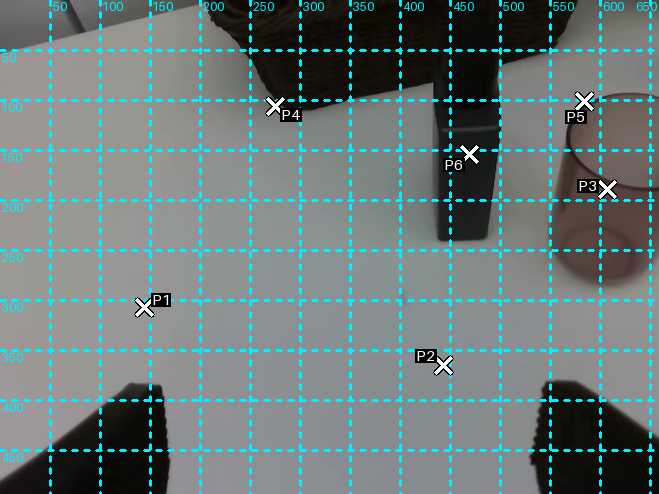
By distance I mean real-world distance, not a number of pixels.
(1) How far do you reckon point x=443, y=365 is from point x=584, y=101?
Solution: 25.1cm
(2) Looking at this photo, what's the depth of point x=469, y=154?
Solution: 35.6cm
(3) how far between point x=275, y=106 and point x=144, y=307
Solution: 20.2cm
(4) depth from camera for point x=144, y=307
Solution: 42.2cm
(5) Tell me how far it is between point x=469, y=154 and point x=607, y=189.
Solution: 7.6cm
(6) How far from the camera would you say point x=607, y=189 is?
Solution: 31.6cm
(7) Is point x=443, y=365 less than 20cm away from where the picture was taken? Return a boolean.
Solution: false
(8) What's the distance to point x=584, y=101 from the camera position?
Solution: 48.9cm
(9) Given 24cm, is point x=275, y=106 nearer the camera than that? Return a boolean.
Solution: false
